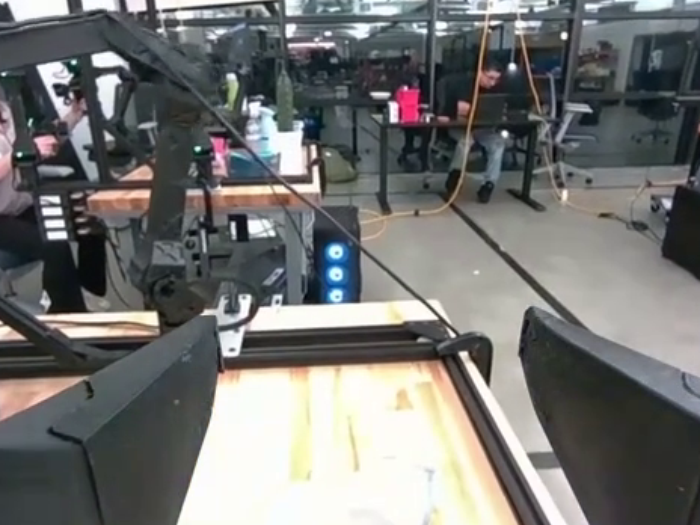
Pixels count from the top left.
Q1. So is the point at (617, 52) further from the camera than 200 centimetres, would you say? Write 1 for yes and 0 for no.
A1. 1

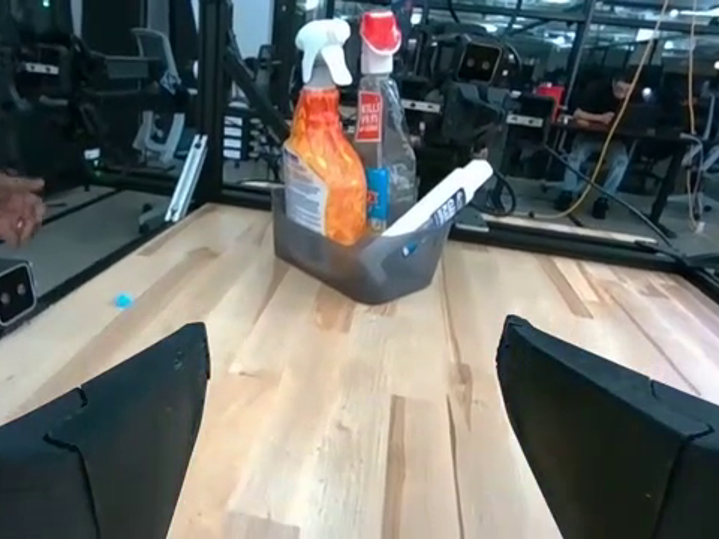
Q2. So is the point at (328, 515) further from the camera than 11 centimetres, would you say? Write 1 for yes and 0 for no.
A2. 1

